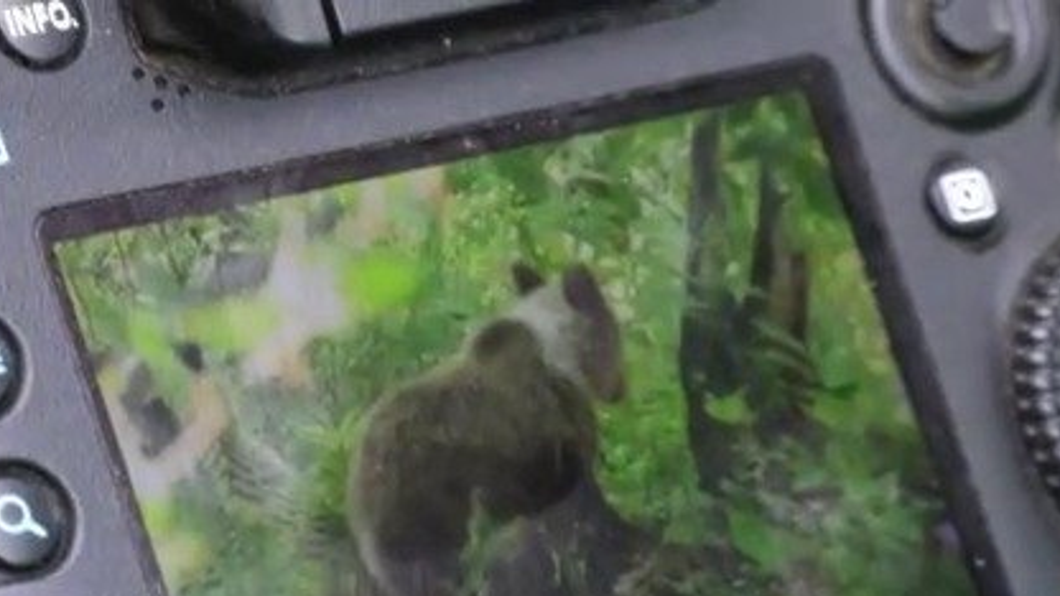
the screen bezel at (498, 143) depth value: 41 cm
